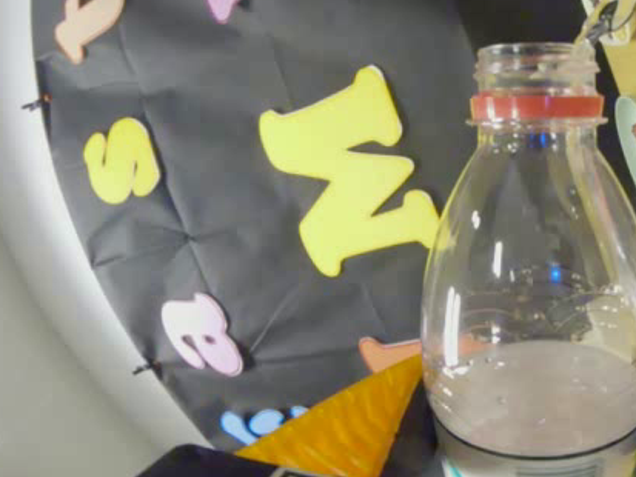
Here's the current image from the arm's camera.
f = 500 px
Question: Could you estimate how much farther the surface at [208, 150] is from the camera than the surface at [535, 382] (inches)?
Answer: around 37.5 inches

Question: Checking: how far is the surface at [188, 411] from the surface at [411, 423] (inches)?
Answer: around 59.8 inches

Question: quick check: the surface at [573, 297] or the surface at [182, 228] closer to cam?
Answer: the surface at [573, 297]

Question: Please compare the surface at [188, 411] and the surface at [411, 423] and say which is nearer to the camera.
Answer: the surface at [411, 423]

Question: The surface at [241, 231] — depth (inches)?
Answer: around 42.5 inches

